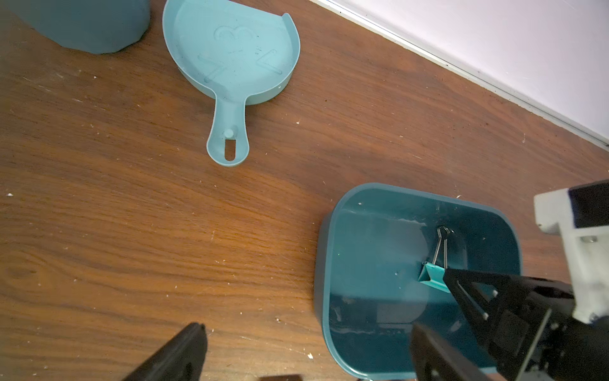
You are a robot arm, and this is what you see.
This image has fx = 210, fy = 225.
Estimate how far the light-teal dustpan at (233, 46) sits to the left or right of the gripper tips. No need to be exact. Left 8 cm.
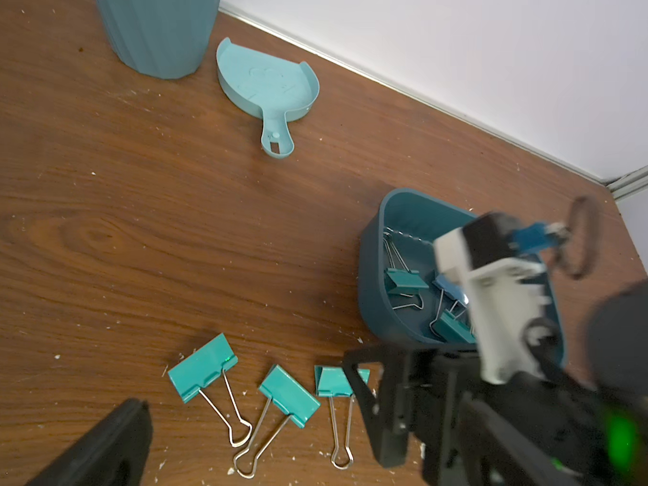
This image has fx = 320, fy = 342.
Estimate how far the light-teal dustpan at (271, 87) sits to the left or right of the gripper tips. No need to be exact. Left 4 cm.
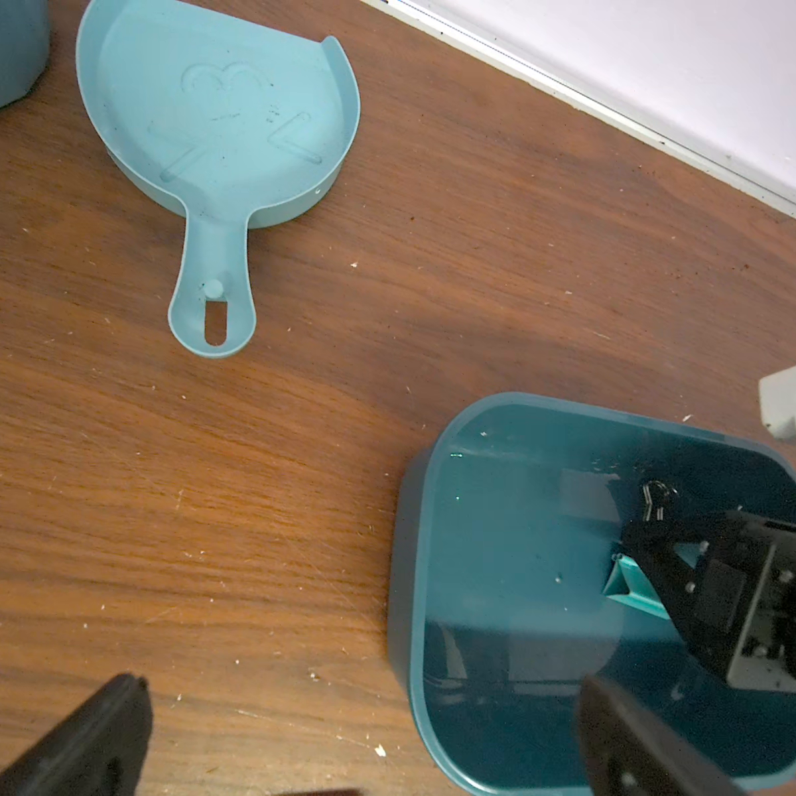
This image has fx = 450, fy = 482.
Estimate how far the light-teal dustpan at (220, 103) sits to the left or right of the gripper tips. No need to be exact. Left 8 cm.
